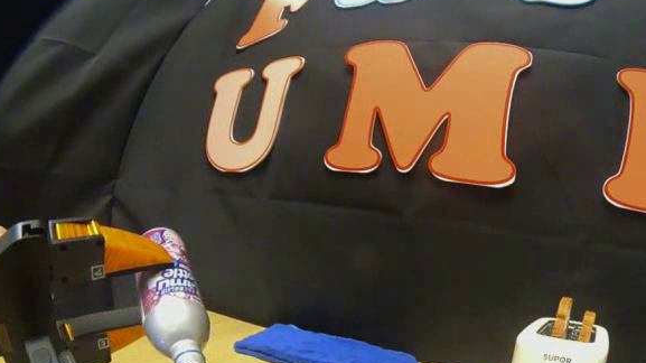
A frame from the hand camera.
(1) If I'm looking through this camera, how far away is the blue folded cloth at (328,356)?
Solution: approximately 59.0 centimetres
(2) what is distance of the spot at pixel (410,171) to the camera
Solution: approximately 64.2 centimetres
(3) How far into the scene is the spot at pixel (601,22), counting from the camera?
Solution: approximately 47.4 centimetres
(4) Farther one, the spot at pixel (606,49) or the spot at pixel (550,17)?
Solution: the spot at pixel (550,17)
